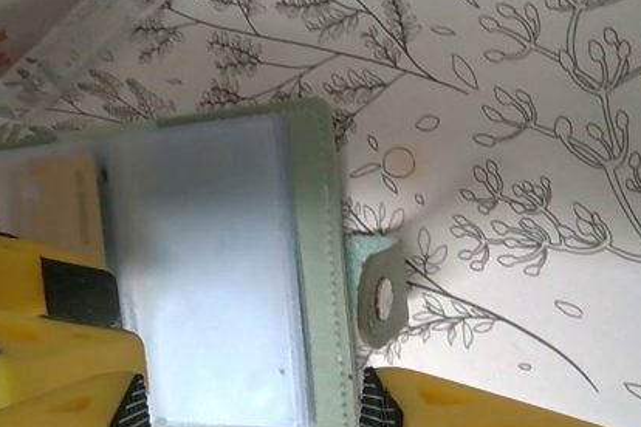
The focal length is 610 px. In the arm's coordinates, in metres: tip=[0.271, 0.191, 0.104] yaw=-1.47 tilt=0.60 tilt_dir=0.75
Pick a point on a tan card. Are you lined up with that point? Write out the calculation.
Tan card: at (34, 201)
Going straight down, the gripper lands at: (370, 295)
Gap right in the image ≈ -0.113 m
Gap up in the image ≈ 0.028 m
Image right, in the arm's axes = (cos(yaw), sin(yaw)) = (cos(-1.47), sin(-1.47)) = (0.101, -0.995)
Image up, in the arm's axes = (-sin(yaw), cos(yaw)) = (0.995, 0.101)
Move = gap right × image right + gap up × image up = -0.113 × (0.101, -0.995) + 0.028 × (0.995, 0.101) = (0.016, 0.115) m
Target = tip + move = (0.271, 0.191) + (0.016, 0.115) = (0.287, 0.306) m
Length of the move = √(0.016² + 0.115²) = 0.116 m
Lined up (within 0.02 m)? 0.116 ≥ 0.02, so no
